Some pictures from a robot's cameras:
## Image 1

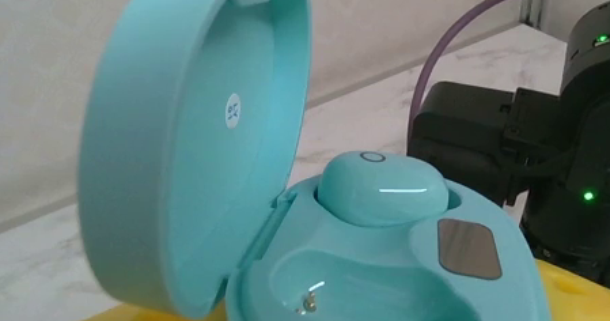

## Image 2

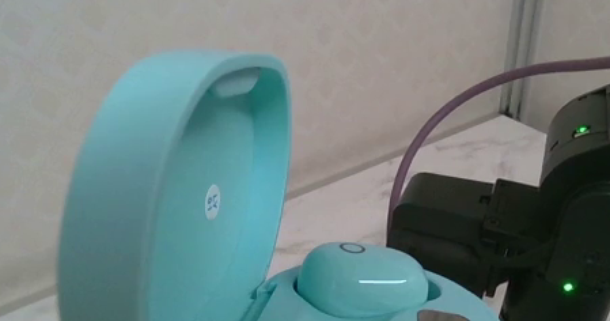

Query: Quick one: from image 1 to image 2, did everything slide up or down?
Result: Down.
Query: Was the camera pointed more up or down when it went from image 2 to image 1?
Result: Down.
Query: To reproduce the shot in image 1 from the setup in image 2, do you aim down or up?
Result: Down.
